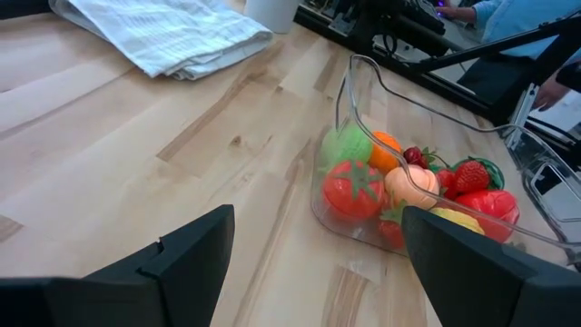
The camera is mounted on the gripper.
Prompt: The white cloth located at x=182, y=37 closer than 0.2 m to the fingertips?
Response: No.

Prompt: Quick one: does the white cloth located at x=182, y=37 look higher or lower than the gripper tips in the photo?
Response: Higher.

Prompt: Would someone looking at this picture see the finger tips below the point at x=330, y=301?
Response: No.

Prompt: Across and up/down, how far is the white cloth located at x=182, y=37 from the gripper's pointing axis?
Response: 0.141 m to the left, 0.081 m up.

